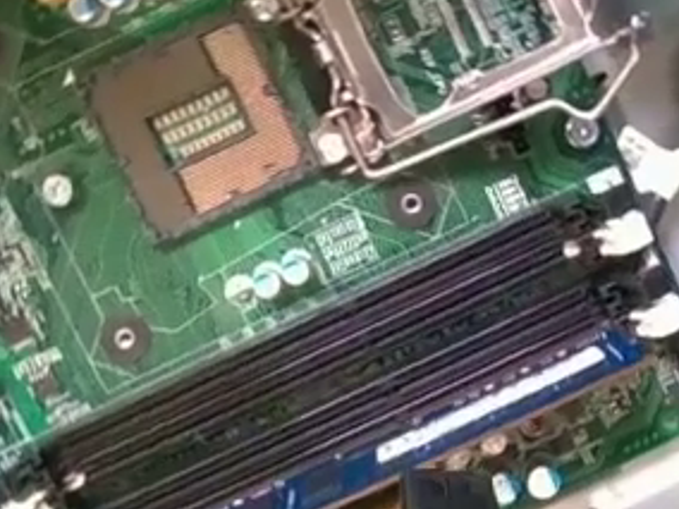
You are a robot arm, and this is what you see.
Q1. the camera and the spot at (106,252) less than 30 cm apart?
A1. Yes

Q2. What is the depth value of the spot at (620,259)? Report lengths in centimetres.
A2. Approximately 21.2 cm

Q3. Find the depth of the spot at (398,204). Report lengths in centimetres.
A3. Approximately 22.0 cm

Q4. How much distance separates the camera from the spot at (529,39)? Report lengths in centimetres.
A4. Approximately 21.4 cm

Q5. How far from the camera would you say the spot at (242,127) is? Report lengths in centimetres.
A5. Approximately 21.7 cm

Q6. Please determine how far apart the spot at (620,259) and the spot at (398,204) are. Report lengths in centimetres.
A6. Approximately 5.2 cm

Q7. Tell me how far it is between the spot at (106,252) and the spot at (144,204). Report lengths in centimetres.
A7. Approximately 1.5 cm

